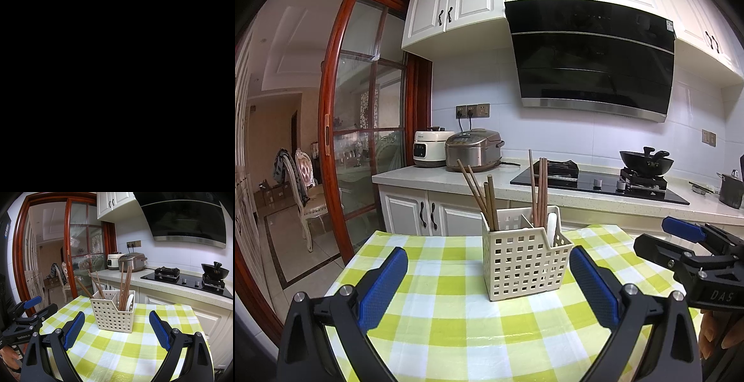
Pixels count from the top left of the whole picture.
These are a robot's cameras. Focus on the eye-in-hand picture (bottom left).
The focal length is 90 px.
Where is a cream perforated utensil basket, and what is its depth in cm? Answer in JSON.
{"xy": [113, 318], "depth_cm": 30.2}
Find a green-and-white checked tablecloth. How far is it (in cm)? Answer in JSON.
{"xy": [116, 351], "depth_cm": 24.1}
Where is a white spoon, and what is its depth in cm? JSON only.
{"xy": [129, 301], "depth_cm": 31.9}
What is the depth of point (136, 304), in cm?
51.4
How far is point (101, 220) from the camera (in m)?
1.095
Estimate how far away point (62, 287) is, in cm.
204.4
